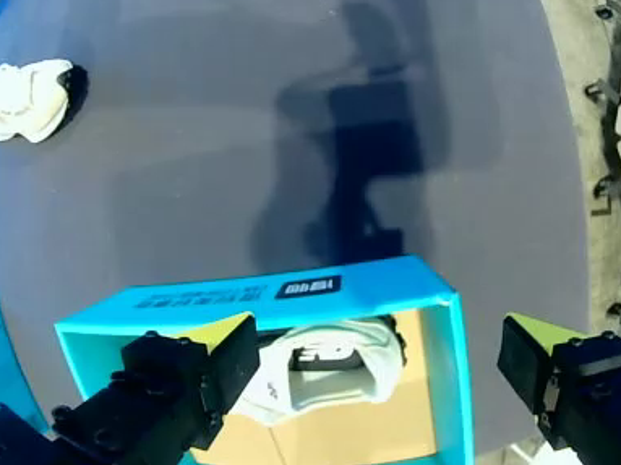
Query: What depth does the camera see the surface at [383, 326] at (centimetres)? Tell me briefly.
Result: In this image, the depth of the surface at [383, 326] is roughly 29.5 centimetres.
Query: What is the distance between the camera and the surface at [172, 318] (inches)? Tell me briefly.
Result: Measured from the camera, the surface at [172, 318] is 10.5 inches away.
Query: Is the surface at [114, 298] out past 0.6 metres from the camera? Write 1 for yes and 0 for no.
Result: 0
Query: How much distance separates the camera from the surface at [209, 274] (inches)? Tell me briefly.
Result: The surface at [209, 274] lies at roughly 15.2 inches from the camera.
